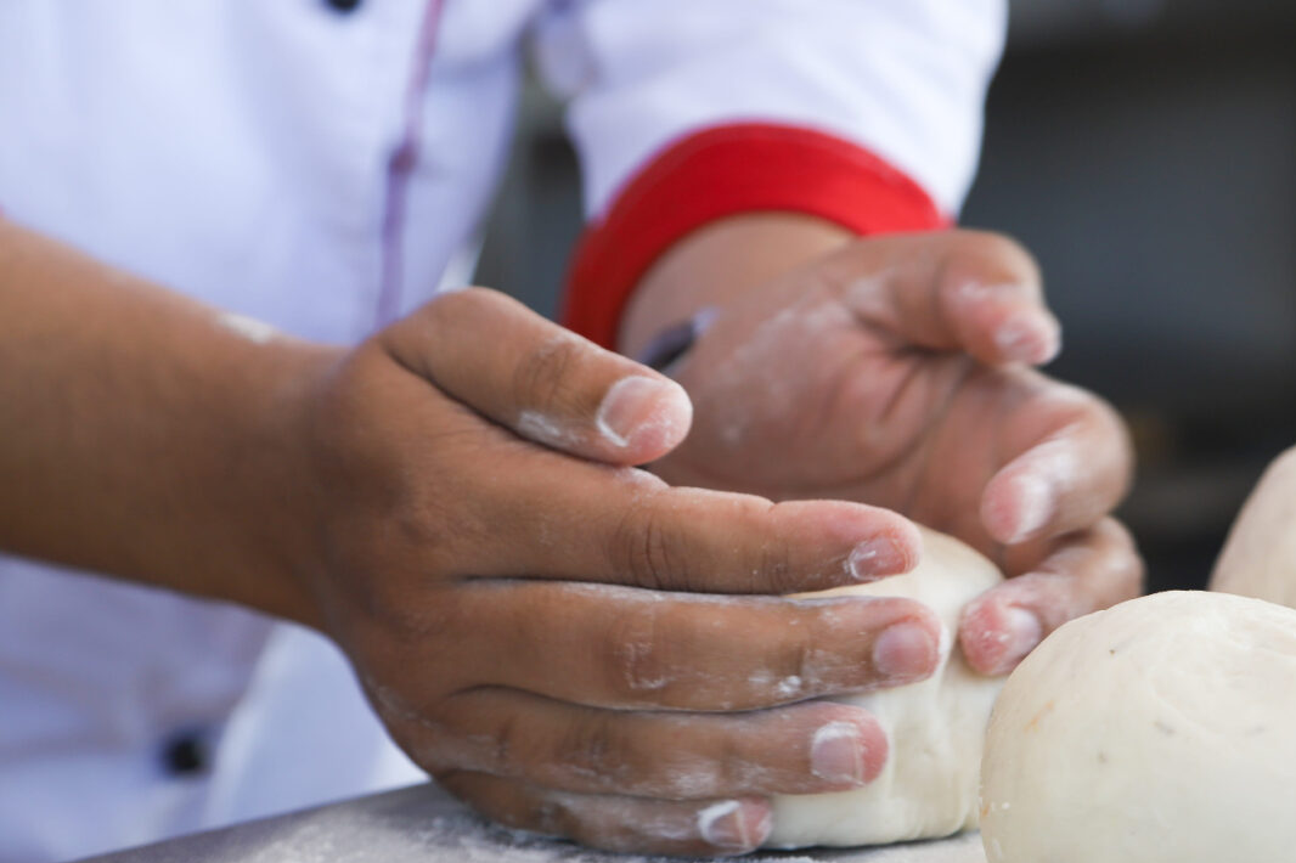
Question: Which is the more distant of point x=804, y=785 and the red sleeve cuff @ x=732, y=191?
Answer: The red sleeve cuff @ x=732, y=191

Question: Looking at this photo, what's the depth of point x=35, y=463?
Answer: 0.566 metres

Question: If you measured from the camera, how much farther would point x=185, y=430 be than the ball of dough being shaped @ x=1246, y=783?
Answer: 0.100 metres

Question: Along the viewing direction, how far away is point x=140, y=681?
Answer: 0.690 metres

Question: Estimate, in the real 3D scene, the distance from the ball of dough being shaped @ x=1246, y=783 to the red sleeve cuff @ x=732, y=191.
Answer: 0.305 metres

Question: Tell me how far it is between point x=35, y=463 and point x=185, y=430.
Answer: 0.039 metres

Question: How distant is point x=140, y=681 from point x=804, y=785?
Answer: 0.259 metres

